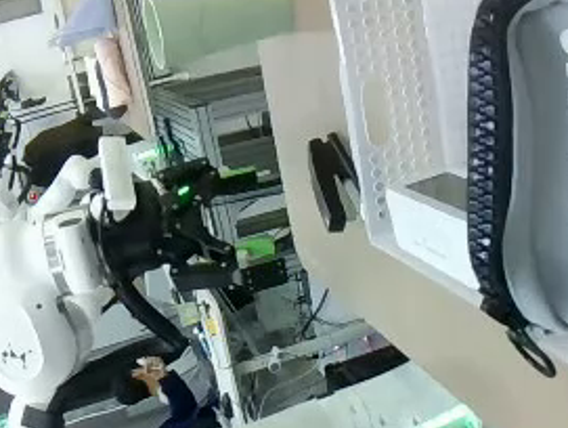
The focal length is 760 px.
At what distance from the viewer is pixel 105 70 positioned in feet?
7.28

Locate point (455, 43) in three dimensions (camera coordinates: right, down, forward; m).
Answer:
(0.130, -0.133, 0.561)

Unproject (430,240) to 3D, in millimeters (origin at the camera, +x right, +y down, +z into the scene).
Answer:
(103, 17, 523)

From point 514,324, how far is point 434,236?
122 mm

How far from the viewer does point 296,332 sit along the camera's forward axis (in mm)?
2658

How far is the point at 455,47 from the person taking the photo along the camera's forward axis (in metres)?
0.56

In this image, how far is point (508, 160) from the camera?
1.251 feet

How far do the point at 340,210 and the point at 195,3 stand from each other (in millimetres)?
279

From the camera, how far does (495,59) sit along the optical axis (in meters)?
0.37

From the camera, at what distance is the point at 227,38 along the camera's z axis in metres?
0.85

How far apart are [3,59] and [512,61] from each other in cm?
562.9

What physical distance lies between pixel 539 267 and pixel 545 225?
0.02 m

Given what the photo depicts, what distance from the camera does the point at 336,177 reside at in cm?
81.6

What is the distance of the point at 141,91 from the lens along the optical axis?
212.4 cm

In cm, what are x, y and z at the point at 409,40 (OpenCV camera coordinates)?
(9.9, -14.0, 59.2)

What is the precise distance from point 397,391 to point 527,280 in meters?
0.62

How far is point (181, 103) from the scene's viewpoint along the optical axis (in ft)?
7.91

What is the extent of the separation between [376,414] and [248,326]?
1700 mm
